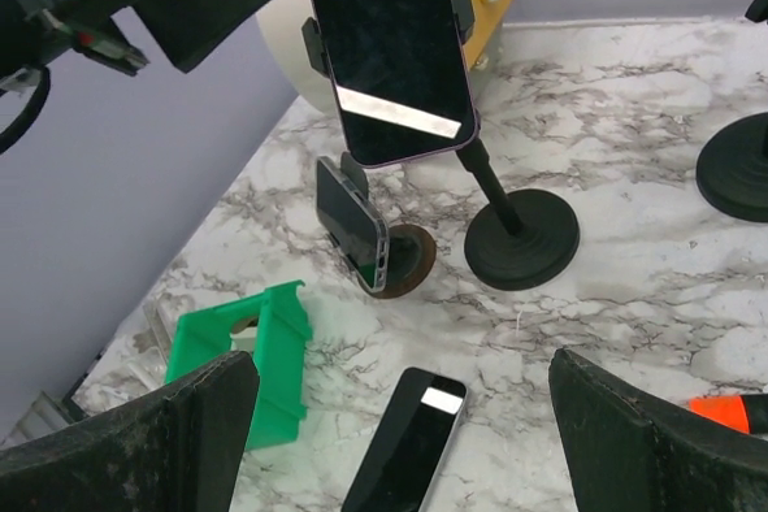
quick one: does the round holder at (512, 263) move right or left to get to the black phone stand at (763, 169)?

right

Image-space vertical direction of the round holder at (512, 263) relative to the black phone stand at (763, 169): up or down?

down

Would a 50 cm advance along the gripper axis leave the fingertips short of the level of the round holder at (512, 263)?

no

